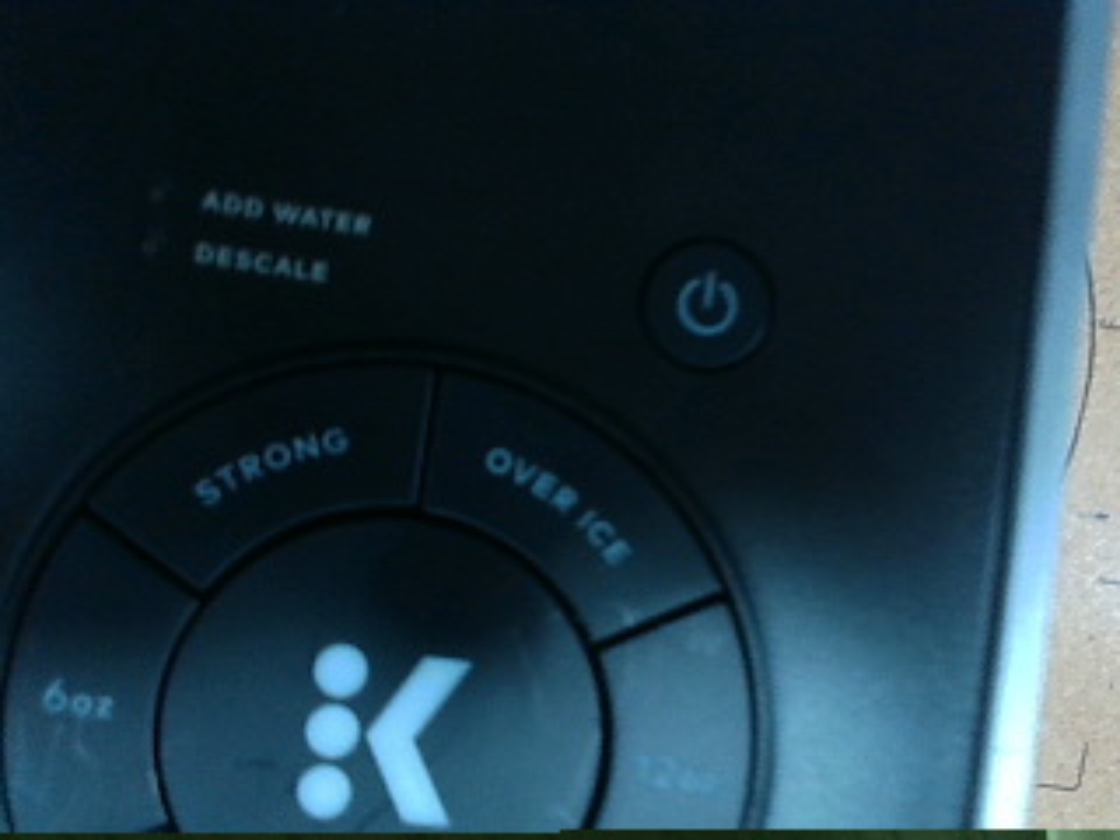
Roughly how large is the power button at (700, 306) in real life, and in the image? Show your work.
Physical span ≈ 1.1 cm
Edges: (645, 306), (768, 306)
Apparent span = 768 − 645 = 123 px
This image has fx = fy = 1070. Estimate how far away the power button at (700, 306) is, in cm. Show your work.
Distance from the camera = focal length × physical span / apparent span = 1070 × 1.1 / 123 = 9.6 cm
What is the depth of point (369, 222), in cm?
9.7
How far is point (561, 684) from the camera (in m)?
0.096
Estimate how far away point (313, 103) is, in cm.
9.7
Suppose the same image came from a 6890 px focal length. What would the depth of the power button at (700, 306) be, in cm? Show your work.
Distance from the camera = focal length × physical span / apparent span = 6890 × 1.1 / 123 = 61.6 cm
